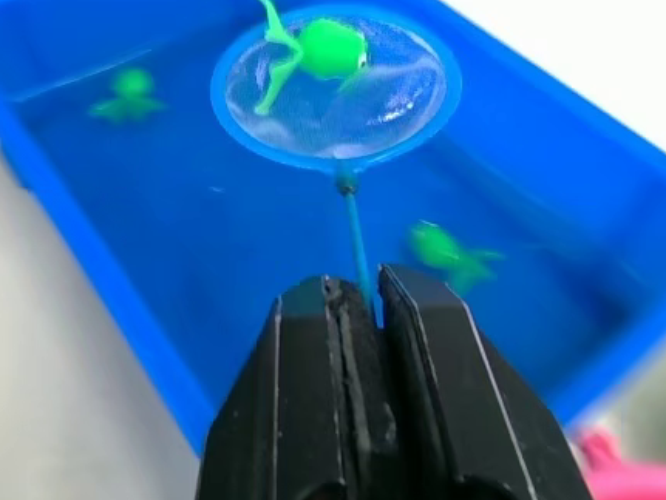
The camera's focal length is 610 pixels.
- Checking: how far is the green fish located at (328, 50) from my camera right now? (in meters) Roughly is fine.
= 0.18
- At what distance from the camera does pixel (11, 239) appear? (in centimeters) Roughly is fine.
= 29
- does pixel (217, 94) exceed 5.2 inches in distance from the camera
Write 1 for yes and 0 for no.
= 1
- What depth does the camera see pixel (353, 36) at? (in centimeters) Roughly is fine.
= 18
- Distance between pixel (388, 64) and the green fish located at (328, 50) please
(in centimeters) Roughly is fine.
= 2
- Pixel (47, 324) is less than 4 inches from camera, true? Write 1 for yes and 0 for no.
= 0
